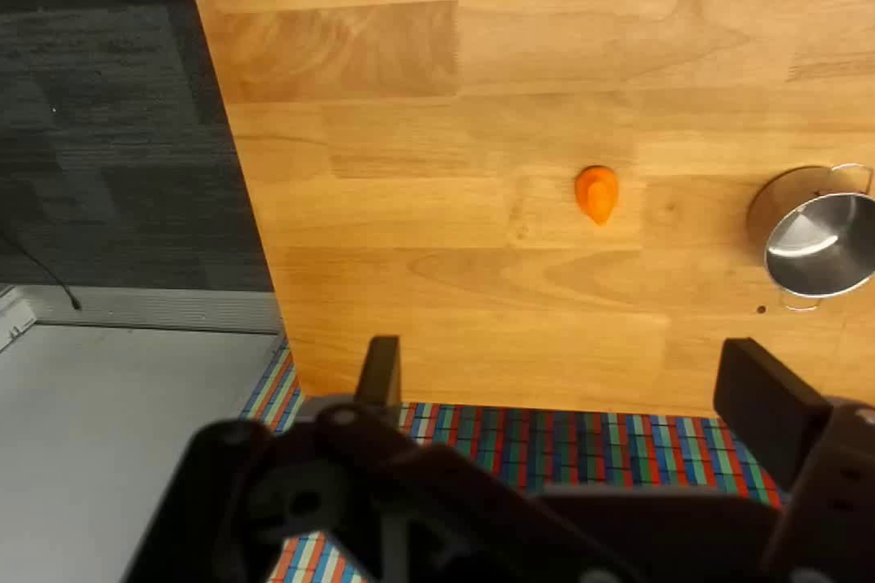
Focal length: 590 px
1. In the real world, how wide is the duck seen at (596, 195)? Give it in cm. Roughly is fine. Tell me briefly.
The duck seen at (596, 195) has a width of 4 cm.
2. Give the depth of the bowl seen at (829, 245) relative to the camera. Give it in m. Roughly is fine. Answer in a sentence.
From where the picture was taken, the bowl seen at (829, 245) is about 0.54 m away.
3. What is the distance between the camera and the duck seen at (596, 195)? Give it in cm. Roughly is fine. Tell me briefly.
The duck seen at (596, 195) sits 52 cm from the camera.
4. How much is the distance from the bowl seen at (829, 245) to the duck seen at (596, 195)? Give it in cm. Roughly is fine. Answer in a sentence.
In the real scene, the bowl seen at (829, 245) and the duck seen at (596, 195) are separated by 22 cm, point to point.
